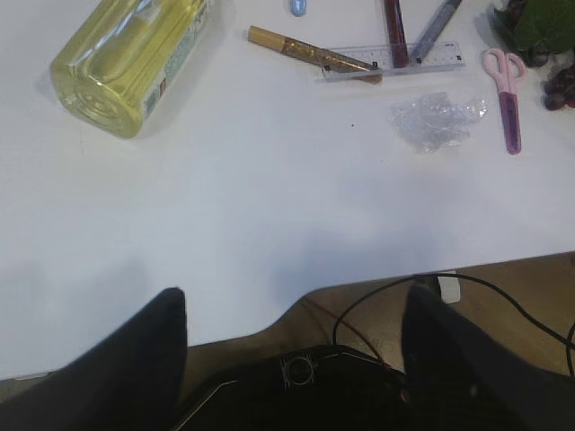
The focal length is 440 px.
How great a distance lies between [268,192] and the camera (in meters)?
0.351

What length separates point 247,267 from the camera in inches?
12.86

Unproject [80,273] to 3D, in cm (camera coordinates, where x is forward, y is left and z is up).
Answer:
(29.3, 13.7, -4.8)

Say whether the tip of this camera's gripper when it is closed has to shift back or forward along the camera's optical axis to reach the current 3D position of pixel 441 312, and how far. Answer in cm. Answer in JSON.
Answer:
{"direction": "back", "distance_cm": 2.0}

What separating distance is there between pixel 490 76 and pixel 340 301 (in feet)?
2.361

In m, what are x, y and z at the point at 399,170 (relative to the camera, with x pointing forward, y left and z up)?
(0.395, -0.099, 0.028)

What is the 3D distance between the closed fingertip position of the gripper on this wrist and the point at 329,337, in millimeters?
966

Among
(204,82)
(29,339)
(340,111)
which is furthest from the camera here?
(340,111)

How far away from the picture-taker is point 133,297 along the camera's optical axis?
0.298 meters

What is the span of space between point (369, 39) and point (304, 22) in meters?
0.068

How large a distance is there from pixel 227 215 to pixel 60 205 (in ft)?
0.373

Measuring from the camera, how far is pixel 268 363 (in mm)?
897

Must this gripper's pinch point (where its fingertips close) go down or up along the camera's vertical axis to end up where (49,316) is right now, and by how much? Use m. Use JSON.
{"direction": "down", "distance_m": 0.041}

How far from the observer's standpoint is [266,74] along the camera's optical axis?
0.387 m

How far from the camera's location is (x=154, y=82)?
299mm

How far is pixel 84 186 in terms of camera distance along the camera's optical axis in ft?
1.022

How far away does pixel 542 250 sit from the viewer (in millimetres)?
414

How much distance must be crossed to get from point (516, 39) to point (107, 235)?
0.448 metres

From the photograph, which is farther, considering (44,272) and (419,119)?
(419,119)

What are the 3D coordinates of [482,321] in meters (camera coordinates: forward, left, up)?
(1.235, -0.540, -0.332)

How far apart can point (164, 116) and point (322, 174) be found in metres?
0.135

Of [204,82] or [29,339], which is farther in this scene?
[204,82]

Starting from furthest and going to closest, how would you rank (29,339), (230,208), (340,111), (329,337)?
1. (329,337)
2. (340,111)
3. (230,208)
4. (29,339)

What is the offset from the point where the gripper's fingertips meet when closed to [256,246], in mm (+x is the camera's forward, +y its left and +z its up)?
(213, 26, -3)

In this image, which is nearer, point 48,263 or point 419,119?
point 48,263

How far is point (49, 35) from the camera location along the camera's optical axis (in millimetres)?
340

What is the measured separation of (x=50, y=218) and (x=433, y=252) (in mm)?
296
